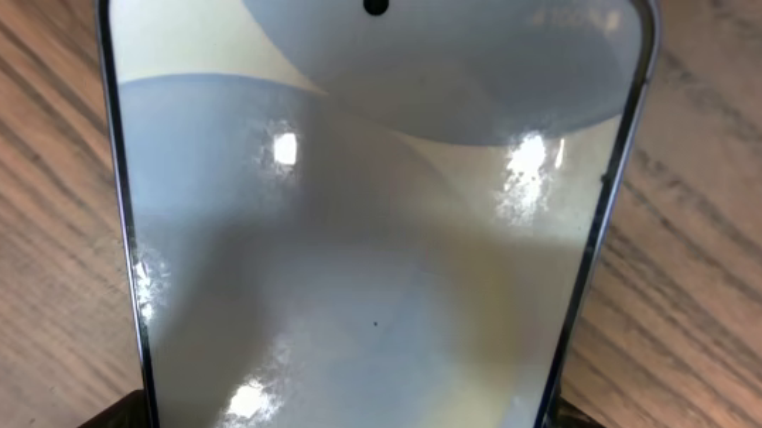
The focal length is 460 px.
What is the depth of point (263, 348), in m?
0.08
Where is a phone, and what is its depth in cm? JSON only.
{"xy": [372, 143], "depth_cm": 7.0}
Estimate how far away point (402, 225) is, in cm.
7.4
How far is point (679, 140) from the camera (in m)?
0.07
